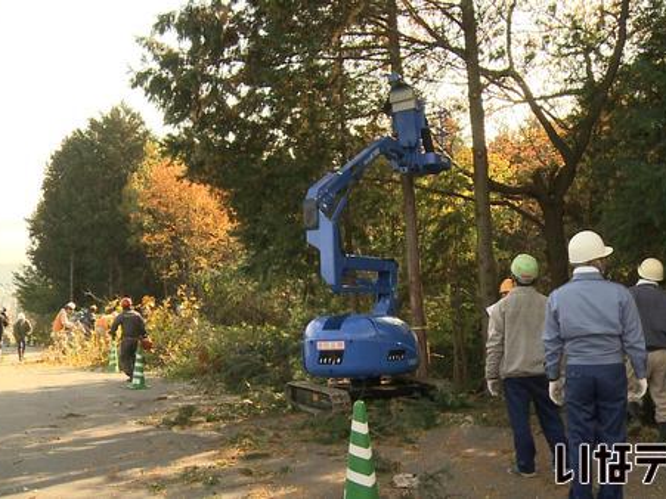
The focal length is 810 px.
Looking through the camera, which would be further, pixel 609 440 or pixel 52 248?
pixel 52 248

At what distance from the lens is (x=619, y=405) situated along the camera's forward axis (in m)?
5.43

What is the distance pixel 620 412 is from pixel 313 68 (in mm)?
9314

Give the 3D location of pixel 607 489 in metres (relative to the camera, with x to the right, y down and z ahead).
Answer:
(1.86, 1.62, 5.44)

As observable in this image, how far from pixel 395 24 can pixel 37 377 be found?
12410mm

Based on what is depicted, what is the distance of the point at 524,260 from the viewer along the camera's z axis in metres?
6.95

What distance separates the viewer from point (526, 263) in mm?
6939

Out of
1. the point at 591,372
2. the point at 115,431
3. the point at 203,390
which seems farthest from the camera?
the point at 203,390

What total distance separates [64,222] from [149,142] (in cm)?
835

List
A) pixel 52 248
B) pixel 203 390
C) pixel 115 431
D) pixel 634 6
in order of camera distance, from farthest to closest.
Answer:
pixel 52 248
pixel 203 390
pixel 634 6
pixel 115 431

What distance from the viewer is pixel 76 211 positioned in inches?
2059

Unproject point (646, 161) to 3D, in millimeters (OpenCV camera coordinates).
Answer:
(3814, -1070, 9781)

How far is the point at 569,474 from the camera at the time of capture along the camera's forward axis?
661cm

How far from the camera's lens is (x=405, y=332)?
1086 centimetres

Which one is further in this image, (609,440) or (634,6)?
(634,6)

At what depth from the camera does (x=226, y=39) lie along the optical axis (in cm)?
1317

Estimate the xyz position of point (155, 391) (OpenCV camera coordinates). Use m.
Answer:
(-3.35, 2.69, 15.37)

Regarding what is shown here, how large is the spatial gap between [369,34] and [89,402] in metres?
7.79

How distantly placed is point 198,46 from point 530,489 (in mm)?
9358

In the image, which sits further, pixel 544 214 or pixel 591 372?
pixel 544 214

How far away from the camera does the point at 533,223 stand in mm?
16060

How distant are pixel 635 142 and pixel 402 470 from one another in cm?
527

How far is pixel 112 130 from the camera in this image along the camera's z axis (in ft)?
179
